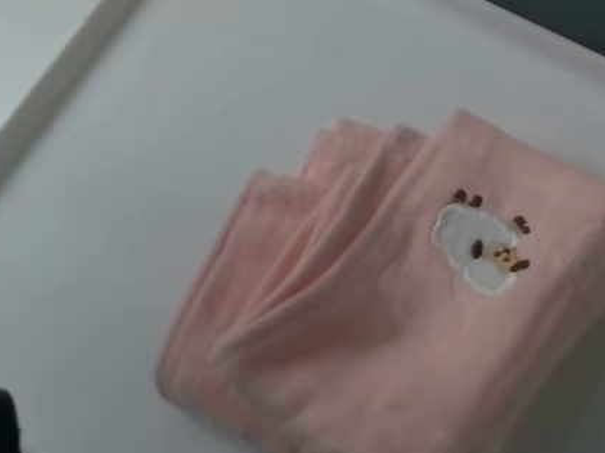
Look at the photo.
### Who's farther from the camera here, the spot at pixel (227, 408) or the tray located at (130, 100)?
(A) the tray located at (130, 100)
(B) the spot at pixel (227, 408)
A

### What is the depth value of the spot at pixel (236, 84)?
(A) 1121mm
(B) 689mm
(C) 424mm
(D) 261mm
C

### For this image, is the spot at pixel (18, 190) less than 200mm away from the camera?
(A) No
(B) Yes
A

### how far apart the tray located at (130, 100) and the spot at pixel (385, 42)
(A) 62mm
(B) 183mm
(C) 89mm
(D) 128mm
D

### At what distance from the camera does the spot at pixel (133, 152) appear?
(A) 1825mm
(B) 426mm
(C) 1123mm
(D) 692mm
B

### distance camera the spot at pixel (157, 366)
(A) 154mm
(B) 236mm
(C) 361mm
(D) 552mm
C

